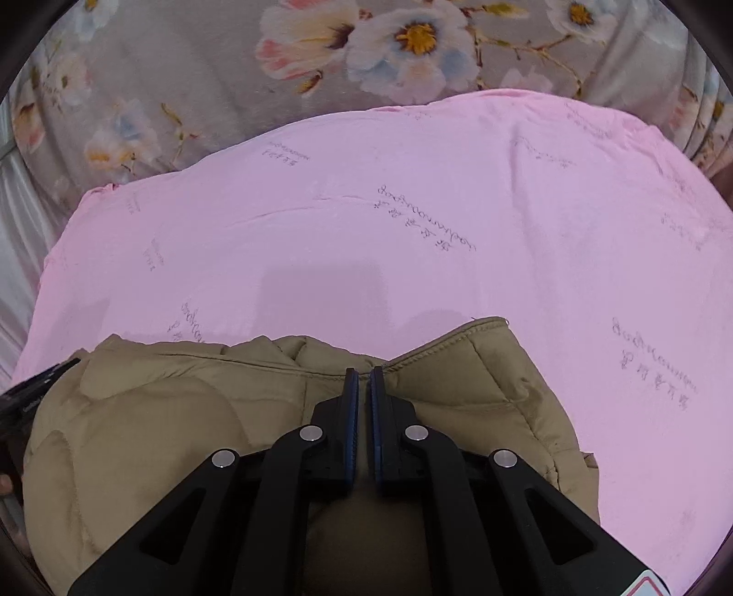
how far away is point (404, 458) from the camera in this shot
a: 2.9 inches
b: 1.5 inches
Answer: a
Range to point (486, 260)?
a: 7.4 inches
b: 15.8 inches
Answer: a
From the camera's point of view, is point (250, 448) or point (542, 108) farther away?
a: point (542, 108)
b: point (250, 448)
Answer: a
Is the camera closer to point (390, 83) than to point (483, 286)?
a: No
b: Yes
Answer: a
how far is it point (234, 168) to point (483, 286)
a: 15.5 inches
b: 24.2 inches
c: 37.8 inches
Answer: a
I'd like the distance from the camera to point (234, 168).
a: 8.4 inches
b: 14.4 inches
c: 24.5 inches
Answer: b
